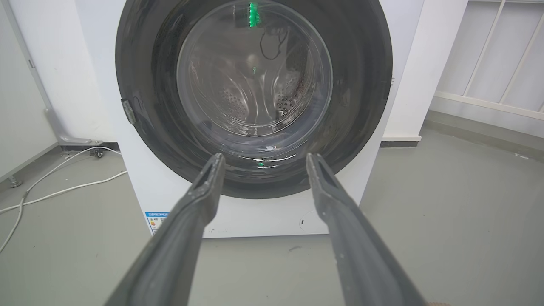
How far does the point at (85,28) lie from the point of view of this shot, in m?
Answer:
0.359 meters.
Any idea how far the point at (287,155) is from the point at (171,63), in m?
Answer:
0.304 meters.
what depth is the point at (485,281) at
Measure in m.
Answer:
0.569 meters.
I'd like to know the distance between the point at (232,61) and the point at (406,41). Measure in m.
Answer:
0.357 meters.
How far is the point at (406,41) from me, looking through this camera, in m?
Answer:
0.405 meters.
